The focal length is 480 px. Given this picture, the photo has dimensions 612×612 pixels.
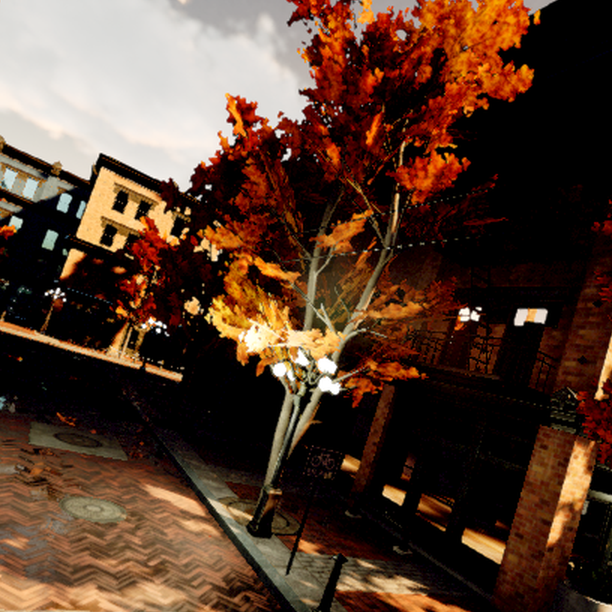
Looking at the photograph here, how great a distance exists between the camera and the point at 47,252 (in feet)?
162

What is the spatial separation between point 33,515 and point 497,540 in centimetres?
1262

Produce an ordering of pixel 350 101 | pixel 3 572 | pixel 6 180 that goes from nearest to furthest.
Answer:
pixel 3 572, pixel 350 101, pixel 6 180

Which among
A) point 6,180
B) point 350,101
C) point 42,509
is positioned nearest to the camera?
point 42,509

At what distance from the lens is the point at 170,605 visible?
18.5 ft

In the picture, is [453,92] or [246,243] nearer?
[453,92]

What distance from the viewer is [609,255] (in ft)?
29.9

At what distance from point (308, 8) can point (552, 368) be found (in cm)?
898

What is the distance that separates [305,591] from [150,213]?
4021 cm

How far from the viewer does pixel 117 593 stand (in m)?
5.58

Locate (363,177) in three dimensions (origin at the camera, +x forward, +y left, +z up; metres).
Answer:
(9.99, -1.22, 2.58)

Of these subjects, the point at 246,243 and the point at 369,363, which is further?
the point at 246,243

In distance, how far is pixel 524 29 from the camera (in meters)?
8.02

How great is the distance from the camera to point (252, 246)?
11442 millimetres

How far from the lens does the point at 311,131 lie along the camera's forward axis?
418 inches

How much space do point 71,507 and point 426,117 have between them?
822 centimetres

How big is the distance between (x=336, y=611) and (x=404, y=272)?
10490 millimetres

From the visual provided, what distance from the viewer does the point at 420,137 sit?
7.70 m

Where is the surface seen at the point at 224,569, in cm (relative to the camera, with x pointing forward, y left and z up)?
(701, 121, -398)

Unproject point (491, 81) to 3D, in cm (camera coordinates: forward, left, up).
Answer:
(882, -337, 400)

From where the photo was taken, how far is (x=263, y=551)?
7.77 m

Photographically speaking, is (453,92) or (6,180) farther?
(6,180)

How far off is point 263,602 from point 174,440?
8626 mm
